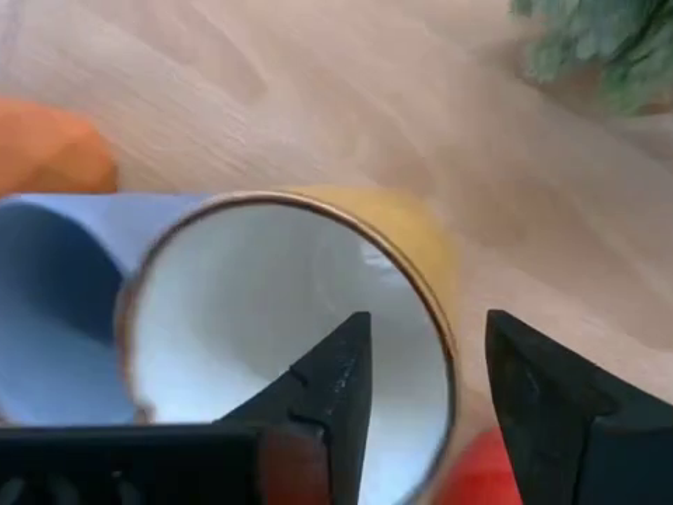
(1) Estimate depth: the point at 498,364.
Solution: Roughly 9.1 centimetres from the viewpoint.
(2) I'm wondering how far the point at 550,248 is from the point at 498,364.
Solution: That's roughly 12.9 centimetres.
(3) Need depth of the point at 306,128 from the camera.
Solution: Looks like 22.4 centimetres.
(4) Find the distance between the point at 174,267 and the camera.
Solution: Depth: 12.8 centimetres.
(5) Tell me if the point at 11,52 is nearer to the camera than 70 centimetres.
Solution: Yes.
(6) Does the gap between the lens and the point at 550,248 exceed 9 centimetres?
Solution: Yes.
